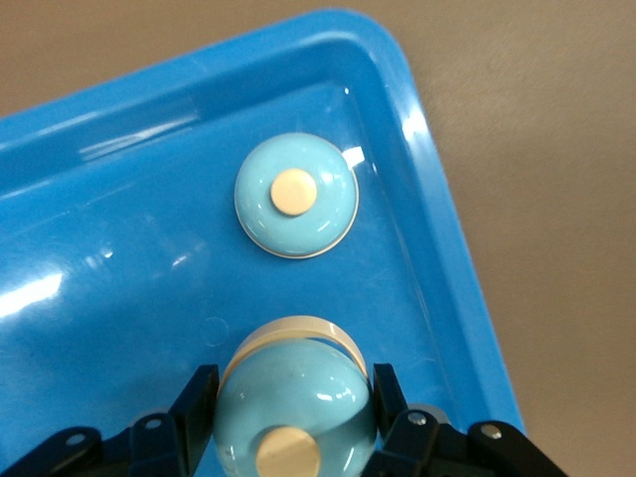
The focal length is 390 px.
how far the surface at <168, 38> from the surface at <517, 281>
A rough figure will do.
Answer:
23 centimeters
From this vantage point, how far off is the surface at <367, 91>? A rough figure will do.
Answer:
19 centimeters
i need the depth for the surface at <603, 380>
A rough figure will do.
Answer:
22 centimeters
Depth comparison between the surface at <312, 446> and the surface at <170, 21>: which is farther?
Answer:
the surface at <170, 21>
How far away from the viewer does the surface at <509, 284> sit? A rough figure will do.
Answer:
21 centimeters
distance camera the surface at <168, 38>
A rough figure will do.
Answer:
20 centimeters
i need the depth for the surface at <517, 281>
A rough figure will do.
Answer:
21 centimeters
